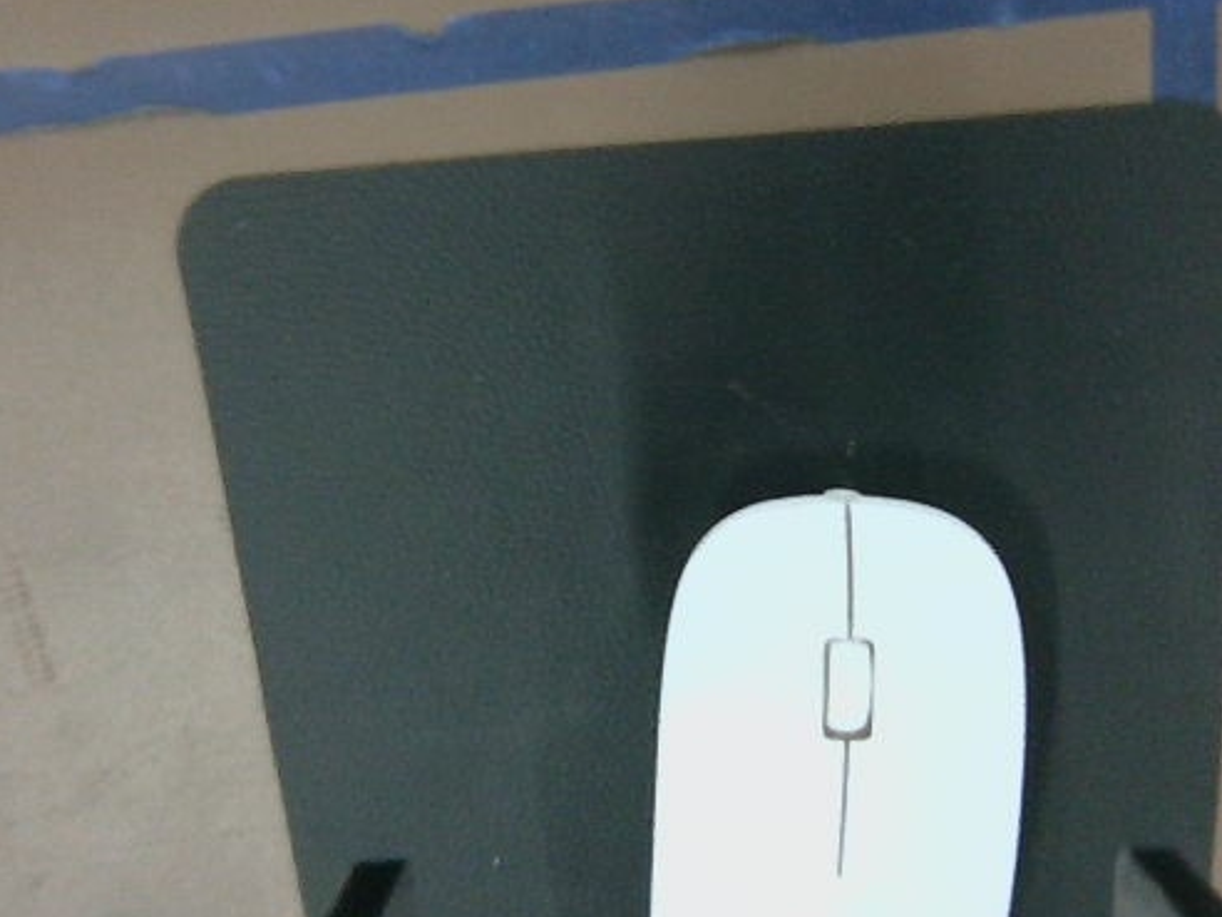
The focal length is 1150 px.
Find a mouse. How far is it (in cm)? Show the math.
Position in the image: (843, 711)
Endpoints: (657, 771), (1022, 786)
Apparent size = sqrt((1022 - 657)^2 + (786 - 771)^2) = 365 px
Real size ≈ 5.7 cm
Distance from the camera = focal length * real size / apparent size = 1150 * 5.7 / 365 = 18.0 cm
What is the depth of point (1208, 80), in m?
0.174
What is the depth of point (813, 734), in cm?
17.6
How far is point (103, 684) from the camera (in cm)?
19.5
